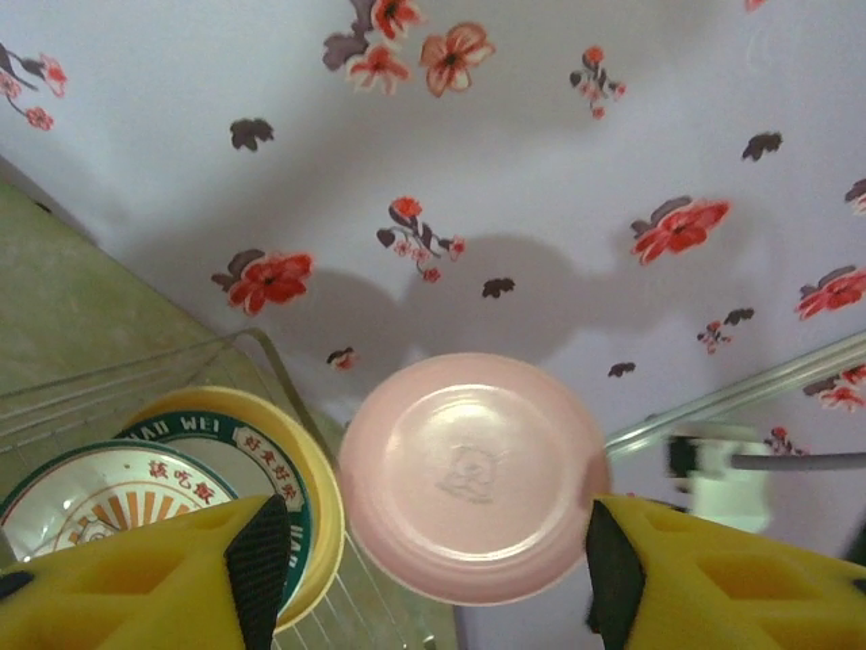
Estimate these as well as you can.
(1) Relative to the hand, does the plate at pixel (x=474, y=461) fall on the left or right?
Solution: right
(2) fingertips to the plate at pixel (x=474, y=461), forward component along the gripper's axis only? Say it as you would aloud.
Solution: two hundred thirty-seven millimetres
